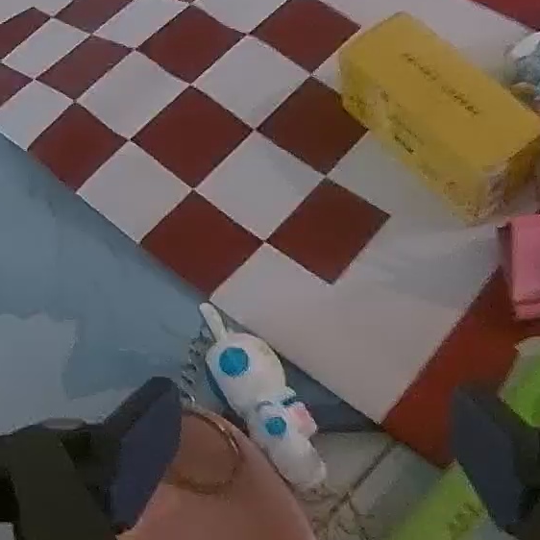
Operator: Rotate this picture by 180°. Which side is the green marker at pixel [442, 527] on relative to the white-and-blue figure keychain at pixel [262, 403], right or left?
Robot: Left
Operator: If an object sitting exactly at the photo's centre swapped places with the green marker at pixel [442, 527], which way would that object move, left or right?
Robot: Right
